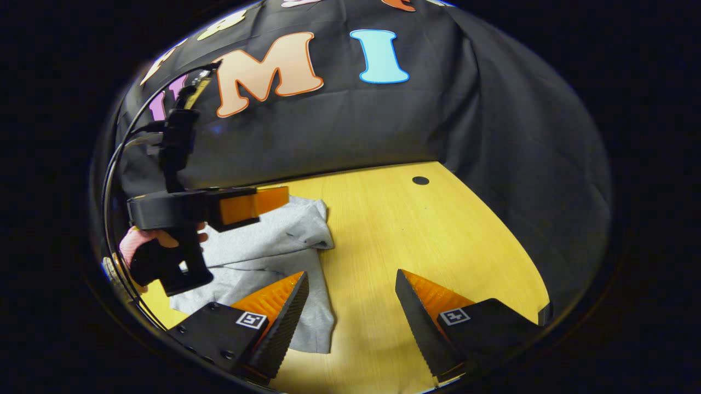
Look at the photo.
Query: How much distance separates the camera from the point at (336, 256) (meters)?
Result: The point at (336, 256) sits about 0.313 meters away.
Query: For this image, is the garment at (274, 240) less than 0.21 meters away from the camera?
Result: No
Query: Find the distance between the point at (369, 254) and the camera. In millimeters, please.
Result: The camera is 309 millimeters from the point at (369, 254).
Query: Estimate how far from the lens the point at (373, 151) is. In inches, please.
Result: It's 22.3 inches away.
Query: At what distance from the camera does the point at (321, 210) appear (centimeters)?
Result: Roughly 40.5 centimeters.
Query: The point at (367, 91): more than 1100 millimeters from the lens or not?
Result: No
